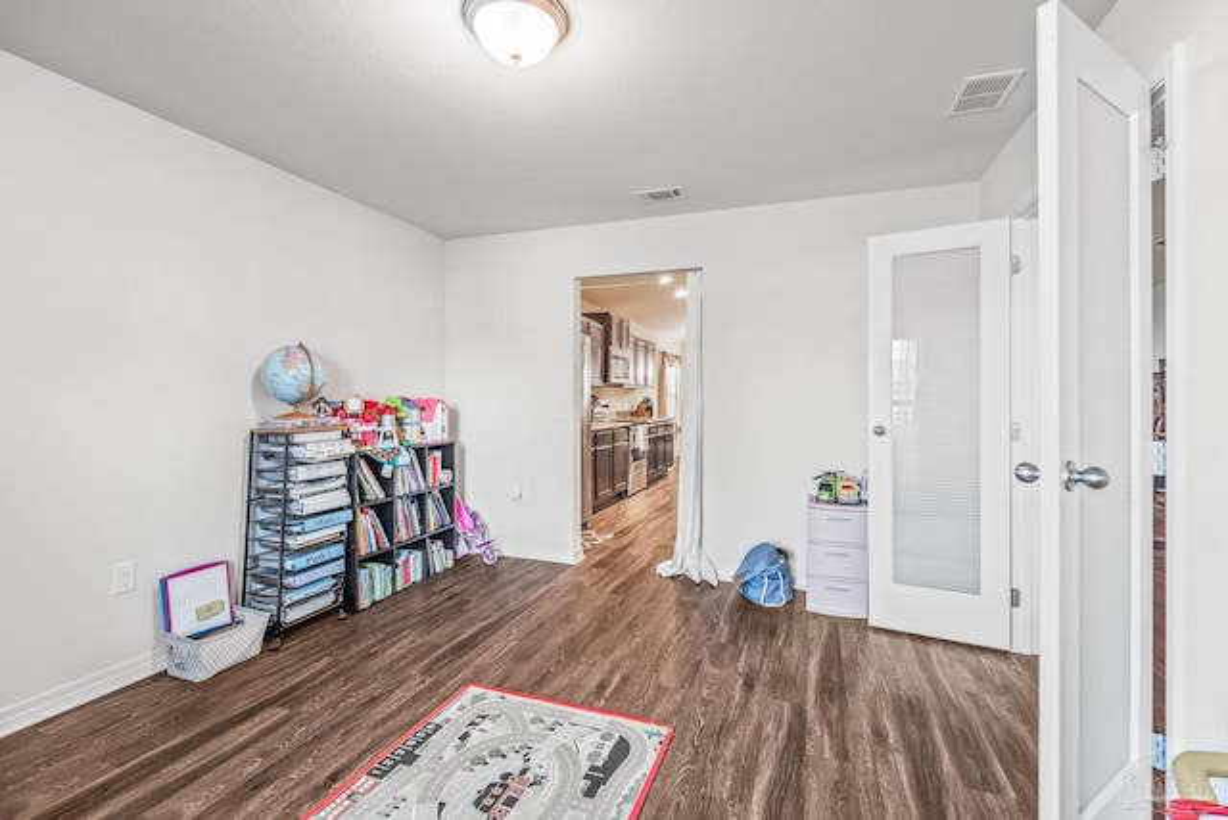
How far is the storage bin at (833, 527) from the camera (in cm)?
302.1
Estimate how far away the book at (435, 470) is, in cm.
373.8
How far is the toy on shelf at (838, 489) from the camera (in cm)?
314.5
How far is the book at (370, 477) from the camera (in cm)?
321.0
